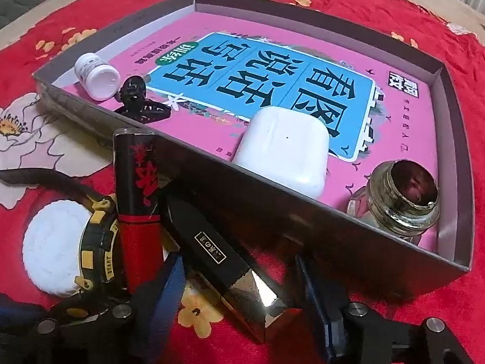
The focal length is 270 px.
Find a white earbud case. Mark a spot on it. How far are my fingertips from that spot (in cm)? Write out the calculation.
Where the fingertips would meet: at (244, 263), depth ≈ 12.9 cm
White earbud case: at (284, 153), depth ≈ 12.1 cm
Ahead = object depth − fingertip depth = 12.1 − 12.9 = -0.8 cm
Right of the fingertips ≈ 1.8 cm
Down from the fingertips ≈ -5.2 cm
Total distance = √(ahead² + right² + down²) = √((-0.8)² + 1.8² + (-5.2)²) = 5.6 cm
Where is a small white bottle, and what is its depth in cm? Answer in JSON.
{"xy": [96, 75], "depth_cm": 15.6}
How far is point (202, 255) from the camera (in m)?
0.10
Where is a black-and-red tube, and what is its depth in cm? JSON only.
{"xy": [136, 212], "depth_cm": 9.8}
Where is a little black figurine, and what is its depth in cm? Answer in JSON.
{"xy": [140, 101], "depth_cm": 15.0}
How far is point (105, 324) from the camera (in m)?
0.07
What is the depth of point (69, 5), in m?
0.32
